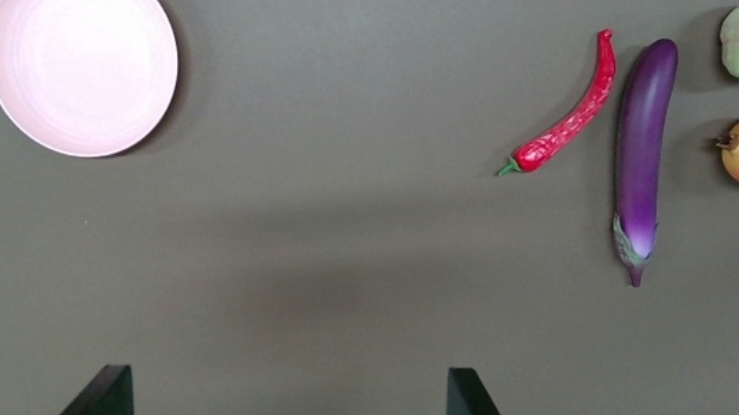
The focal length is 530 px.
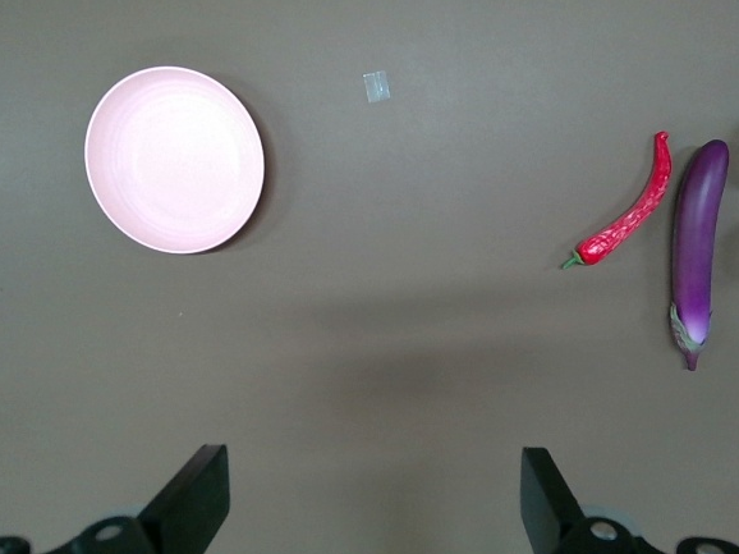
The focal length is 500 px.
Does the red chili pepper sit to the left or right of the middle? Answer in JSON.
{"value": "right"}
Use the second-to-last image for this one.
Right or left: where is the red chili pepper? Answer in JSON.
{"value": "right"}
